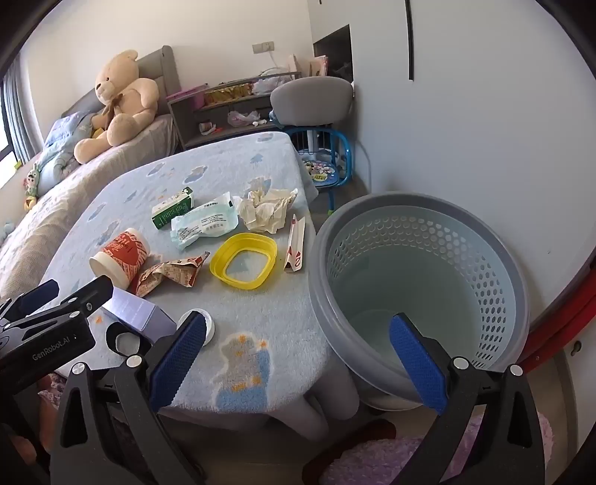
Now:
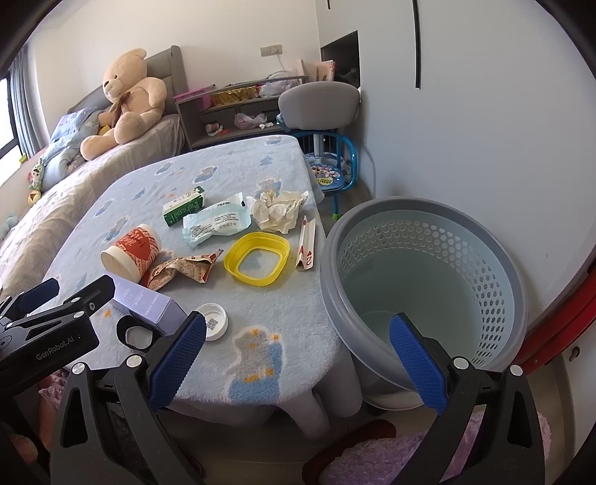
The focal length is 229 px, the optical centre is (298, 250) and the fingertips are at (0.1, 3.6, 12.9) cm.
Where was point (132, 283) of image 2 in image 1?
[119, 289]
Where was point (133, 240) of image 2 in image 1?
[120, 245]
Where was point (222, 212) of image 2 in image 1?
[209, 213]
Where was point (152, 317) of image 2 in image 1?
[137, 325]
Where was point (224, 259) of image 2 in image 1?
[211, 262]
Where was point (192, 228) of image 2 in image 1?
[179, 231]
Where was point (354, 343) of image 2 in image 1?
[343, 350]
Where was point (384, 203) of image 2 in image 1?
[377, 199]
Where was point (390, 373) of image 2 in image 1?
[380, 380]
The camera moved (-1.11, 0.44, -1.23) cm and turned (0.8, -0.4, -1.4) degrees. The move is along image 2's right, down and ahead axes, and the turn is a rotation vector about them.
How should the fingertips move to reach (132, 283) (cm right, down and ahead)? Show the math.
In image 1: (119, 289)
Lens distortion: too large to triangulate
Estimated depth ≈ 20.7 cm
Right of the camera ≈ -18.8 cm
Down from the camera ≈ 3.8 cm
From the fingertips = (right, down, depth) - fingertips = (-18.8, 3.8, 20.7) - (0.1, 3.6, 12.9) = (-18.9, 0.2, 7.8) cm
Is that point where the fingertips would close? no
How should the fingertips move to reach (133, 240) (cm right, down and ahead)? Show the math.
In image 1: (120, 245)
Lens distortion: too large to triangulate
Estimated depth ≈ 24.8 cm
Right of the camera ≈ -22.1 cm
Down from the camera ≈ -1.3 cm
From the fingertips = (right, down, depth) - fingertips = (-22.1, -1.3, 24.8) - (0.1, 3.6, 12.9) = (-22.2, -4.9, 11.9) cm
Is that point where the fingertips would close? no
